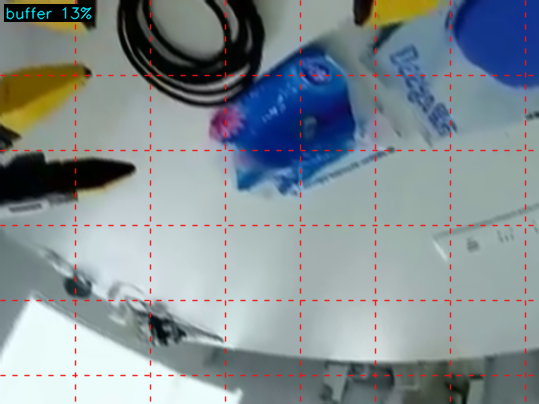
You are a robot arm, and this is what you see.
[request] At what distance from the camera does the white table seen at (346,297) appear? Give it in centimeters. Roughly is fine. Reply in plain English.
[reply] The range from the camera to the white table seen at (346,297) is 54 centimeters.
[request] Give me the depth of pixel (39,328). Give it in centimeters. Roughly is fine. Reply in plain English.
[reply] The z-distance from the camera to pixel (39,328) is 163 centimeters.
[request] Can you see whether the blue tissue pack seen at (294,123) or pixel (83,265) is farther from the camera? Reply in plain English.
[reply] Between the blue tissue pack seen at (294,123) and pixel (83,265), the object deeper in the scene is pixel (83,265).
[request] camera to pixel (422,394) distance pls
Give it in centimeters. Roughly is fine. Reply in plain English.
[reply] Along the camera's viewing axis, pixel (422,394) is 267 centimeters out.
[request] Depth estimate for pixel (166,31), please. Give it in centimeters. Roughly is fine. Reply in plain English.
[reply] Pixel (166,31) appears at a camera distance of 22 centimeters.
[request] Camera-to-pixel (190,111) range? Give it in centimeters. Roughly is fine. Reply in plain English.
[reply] From the viewpoint of this photo, pixel (190,111) is 28 centimeters away.
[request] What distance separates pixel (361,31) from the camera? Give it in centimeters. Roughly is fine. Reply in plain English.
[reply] From where the picture was taken, pixel (361,31) is about 19 centimeters away.
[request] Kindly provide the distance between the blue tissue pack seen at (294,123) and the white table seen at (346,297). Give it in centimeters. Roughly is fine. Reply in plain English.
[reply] The distance separating the blue tissue pack seen at (294,123) and the white table seen at (346,297) is roughly 37 centimeters.
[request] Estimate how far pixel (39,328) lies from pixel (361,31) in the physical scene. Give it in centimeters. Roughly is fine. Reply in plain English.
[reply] The estimated distance from pixel (39,328) to pixel (361,31) is 222 centimeters.
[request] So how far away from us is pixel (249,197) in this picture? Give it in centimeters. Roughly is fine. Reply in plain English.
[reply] Relative to the camera, pixel (249,197) sits at a depth of 37 centimeters.
